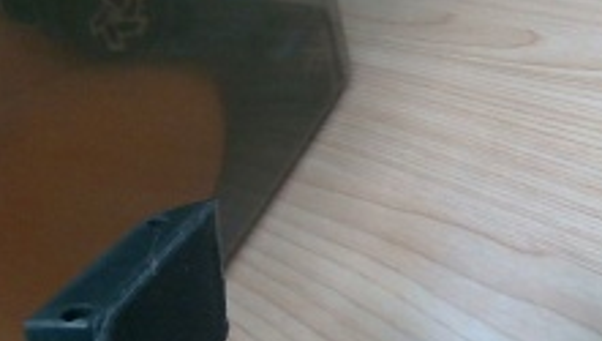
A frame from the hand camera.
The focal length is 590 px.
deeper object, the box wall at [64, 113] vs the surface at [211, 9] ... the surface at [211, 9]
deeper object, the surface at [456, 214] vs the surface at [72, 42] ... the surface at [456, 214]
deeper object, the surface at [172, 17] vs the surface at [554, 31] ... the surface at [554, 31]
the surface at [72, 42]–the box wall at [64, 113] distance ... 17 mm
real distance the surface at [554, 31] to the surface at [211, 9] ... 138 mm
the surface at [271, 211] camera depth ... 216 mm
